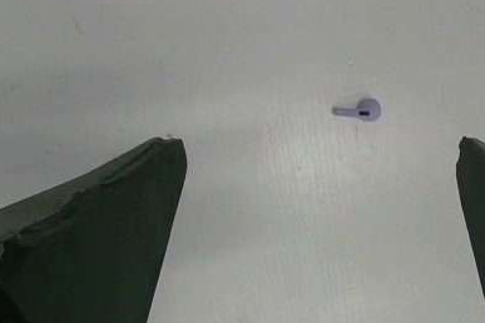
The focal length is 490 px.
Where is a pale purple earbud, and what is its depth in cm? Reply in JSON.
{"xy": [367, 112], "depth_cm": 35.2}
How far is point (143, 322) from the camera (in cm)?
12.0
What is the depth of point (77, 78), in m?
0.30
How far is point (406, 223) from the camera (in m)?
0.36
